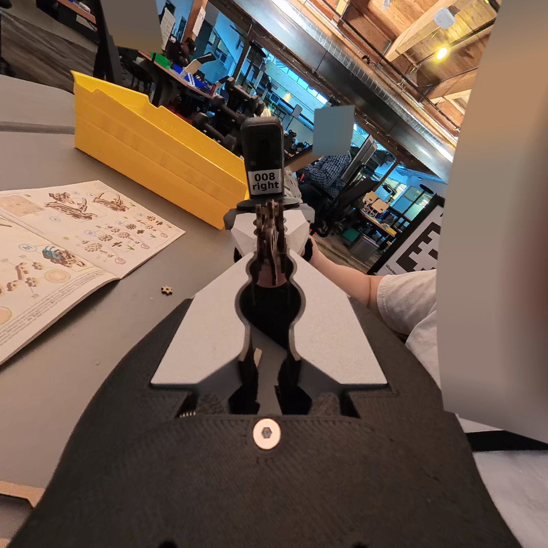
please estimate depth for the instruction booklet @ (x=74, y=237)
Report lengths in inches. 9
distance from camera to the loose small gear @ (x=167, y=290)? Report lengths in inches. 10
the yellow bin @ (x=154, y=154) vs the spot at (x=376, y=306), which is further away spot at (x=376, y=306)
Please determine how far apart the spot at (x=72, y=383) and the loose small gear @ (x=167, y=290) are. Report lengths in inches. 5
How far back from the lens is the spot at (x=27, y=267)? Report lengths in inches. 7
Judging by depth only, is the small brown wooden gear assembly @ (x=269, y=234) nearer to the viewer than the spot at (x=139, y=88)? yes
